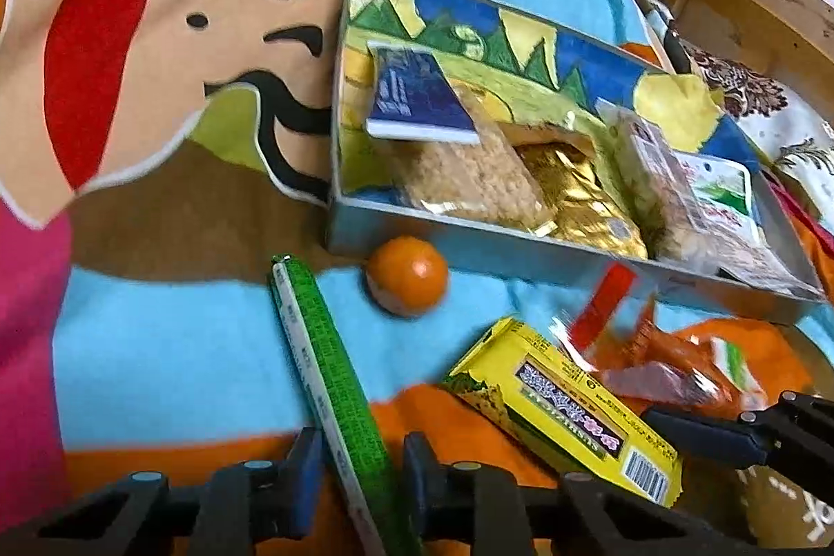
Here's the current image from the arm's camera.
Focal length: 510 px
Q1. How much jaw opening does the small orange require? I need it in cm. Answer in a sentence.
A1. The width across the small orange works out to 3.2 cm.

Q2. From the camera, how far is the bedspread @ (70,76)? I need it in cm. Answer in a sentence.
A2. The z-distance from the camera to the bedspread @ (70,76) is 19.4 cm.

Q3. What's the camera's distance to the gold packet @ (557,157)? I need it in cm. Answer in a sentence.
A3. The camera sees the gold packet @ (557,157) at a depth of 25.9 cm.

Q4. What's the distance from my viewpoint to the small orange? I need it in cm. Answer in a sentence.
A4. The depth of the small orange is 19.7 cm.

